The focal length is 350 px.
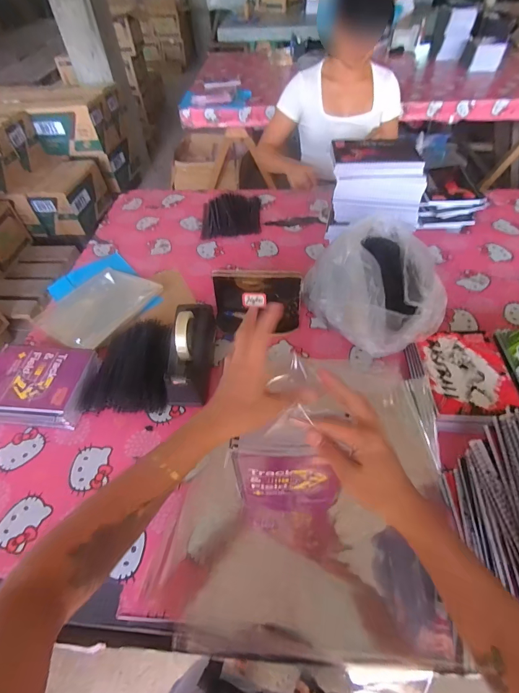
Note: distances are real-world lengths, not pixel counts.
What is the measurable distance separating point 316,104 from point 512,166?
69.32 inches

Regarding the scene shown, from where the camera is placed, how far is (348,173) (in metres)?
0.809

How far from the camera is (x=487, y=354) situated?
2.282 ft

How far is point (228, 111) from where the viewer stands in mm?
1933

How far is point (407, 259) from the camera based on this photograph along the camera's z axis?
2.355 ft

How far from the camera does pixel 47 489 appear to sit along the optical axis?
61.5 cm

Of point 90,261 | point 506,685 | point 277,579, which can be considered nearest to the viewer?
point 506,685

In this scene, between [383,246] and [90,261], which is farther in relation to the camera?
[90,261]

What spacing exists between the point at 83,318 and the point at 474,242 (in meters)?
1.092

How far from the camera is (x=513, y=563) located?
0.429m

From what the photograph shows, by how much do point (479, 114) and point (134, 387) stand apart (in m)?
2.306

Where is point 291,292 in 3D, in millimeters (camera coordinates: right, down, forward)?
(73, -122, 799)

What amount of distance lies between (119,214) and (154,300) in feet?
1.620

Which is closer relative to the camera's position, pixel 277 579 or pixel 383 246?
pixel 383 246

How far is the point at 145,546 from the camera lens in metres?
0.551

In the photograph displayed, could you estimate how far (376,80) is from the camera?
1205 mm

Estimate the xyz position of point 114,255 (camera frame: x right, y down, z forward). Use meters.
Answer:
(-0.441, -0.279, 1.068)

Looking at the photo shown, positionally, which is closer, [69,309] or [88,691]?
[69,309]

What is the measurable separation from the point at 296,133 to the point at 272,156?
11.8 cm

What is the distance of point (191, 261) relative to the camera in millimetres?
1023

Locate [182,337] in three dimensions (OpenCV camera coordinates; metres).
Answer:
(-0.149, -0.017, 0.677)

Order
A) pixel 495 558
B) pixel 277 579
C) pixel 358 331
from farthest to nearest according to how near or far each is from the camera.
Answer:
1. pixel 277 579
2. pixel 358 331
3. pixel 495 558

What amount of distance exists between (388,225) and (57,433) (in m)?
0.821
